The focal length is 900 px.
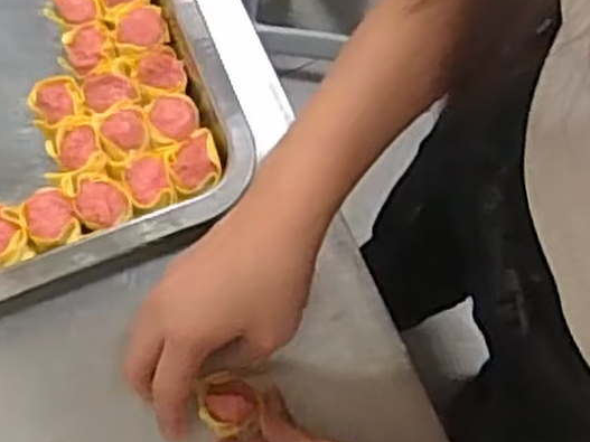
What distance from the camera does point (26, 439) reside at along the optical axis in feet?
1.634

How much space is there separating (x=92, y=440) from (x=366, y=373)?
15.9cm

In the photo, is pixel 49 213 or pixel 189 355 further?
pixel 49 213

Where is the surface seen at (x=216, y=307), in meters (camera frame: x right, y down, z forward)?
(-0.037, 0.041, 0.421)

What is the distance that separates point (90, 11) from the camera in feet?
1.743

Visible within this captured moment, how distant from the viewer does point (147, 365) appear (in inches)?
17.80

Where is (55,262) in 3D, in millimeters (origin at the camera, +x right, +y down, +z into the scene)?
(-130, 22, 479)

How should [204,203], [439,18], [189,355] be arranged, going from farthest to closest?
[204,203] > [189,355] > [439,18]

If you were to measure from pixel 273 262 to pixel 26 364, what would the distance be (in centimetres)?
18.0

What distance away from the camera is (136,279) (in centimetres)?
52.0

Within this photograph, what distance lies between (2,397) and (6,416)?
11mm

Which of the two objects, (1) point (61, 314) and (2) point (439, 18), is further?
(1) point (61, 314)

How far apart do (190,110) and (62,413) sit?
7.40 inches

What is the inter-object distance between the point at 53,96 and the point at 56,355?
0.150 m

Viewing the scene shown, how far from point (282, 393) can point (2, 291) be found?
16.6 cm

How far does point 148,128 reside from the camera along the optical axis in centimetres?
51.5

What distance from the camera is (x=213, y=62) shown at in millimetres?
501

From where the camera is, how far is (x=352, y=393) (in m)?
0.508

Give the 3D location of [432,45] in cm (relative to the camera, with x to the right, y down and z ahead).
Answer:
(5.9, -7.6, 38.8)

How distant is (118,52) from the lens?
1.722ft

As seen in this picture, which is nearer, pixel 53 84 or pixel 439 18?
pixel 439 18

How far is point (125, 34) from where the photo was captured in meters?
0.524

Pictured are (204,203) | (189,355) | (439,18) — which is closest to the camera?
(439,18)
